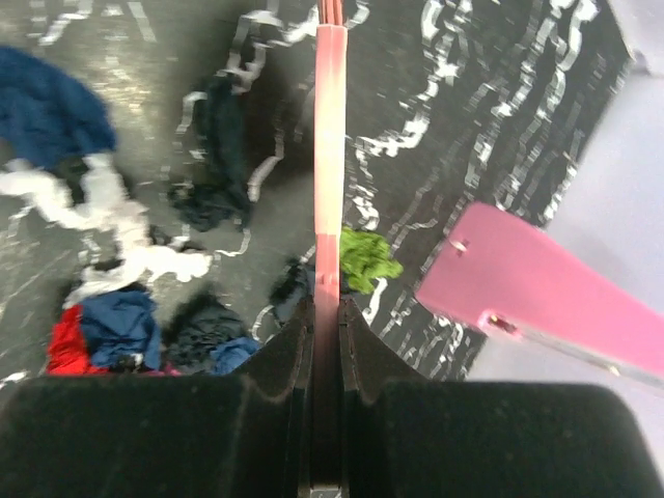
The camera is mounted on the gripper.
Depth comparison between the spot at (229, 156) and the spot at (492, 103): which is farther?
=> spot at (492, 103)
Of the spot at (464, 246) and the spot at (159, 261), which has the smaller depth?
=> spot at (159, 261)
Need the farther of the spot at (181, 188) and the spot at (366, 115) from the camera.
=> spot at (366, 115)
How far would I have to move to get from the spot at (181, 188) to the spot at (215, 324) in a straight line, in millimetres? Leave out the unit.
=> 83
